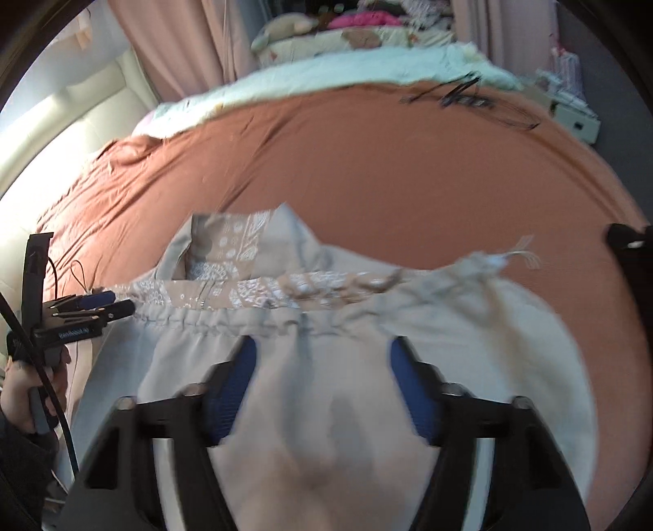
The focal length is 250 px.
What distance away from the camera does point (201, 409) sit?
0.067m

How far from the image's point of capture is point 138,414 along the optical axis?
59 mm

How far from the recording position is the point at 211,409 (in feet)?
0.219

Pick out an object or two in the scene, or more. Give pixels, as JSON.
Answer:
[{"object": "cream headboard", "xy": [82, 114]}]

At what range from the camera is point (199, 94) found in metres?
1.002

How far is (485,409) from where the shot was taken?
0.206 ft

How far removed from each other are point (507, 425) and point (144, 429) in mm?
124

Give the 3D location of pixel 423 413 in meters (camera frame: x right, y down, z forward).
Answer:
(0.035, 0.050, 0.073)

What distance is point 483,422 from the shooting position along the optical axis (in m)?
0.058

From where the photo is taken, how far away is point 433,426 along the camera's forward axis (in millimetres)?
64

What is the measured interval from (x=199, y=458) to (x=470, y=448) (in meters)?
0.074

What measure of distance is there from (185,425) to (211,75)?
1509 mm

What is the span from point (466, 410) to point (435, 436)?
14 millimetres

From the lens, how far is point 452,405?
67 mm

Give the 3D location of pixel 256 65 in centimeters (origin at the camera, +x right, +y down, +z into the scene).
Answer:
(-36.0, -110.9, 95.3)
